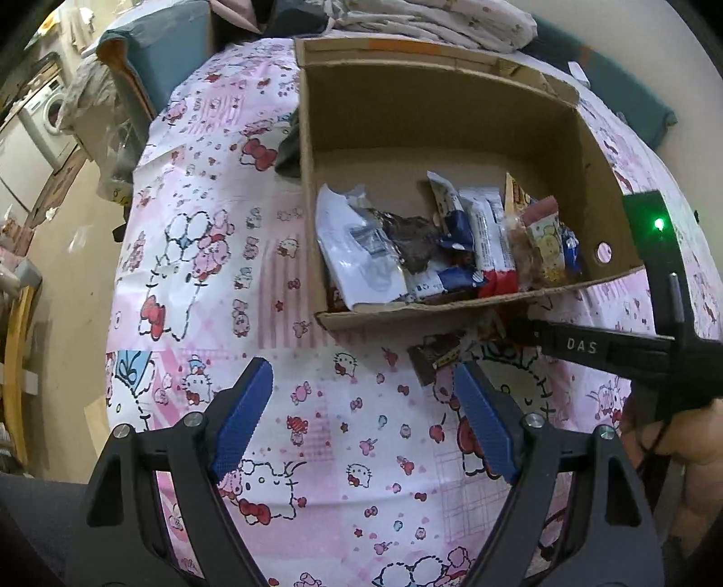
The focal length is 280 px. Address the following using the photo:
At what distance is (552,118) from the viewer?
0.672 ft

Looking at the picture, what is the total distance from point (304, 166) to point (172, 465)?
0.450ft

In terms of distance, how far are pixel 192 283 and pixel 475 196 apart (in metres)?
0.26

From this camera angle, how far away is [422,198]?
246 millimetres

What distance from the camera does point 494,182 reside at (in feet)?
0.86

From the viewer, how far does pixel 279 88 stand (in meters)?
0.36

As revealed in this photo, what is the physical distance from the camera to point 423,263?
185mm

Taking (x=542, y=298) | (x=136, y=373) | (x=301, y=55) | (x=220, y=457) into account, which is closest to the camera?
(x=220, y=457)

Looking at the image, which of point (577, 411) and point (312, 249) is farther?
point (577, 411)

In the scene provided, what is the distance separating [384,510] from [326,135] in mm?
310

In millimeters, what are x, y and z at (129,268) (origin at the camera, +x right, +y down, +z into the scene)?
(-254, -23, 224)

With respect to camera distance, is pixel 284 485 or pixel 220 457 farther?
pixel 284 485

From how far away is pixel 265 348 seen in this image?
196 mm

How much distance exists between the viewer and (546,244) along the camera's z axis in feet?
0.63

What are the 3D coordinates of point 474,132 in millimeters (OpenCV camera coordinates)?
(116, -165, 241)

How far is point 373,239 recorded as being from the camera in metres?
0.15

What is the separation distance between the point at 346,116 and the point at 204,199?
0.566 ft

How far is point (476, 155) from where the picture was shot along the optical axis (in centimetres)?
26.9

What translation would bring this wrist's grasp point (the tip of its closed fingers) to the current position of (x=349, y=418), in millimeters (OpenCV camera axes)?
(-9, 56, 51)

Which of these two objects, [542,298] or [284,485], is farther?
[542,298]

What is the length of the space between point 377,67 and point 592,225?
0.844 feet

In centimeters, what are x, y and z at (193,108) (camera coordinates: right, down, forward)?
(-29.1, -31.2, 33.6)

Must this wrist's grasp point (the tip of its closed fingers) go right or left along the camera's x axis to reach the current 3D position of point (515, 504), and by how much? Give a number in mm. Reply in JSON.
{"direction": "right", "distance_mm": 34}

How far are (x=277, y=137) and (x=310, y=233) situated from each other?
0.25 meters

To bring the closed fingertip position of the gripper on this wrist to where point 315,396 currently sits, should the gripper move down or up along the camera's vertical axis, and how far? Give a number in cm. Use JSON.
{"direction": "down", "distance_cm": 4.1}

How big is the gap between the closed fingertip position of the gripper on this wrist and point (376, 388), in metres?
0.07

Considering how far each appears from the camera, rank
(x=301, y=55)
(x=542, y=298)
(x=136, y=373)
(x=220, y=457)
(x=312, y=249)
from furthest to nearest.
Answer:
(x=542, y=298) > (x=136, y=373) > (x=301, y=55) > (x=312, y=249) > (x=220, y=457)
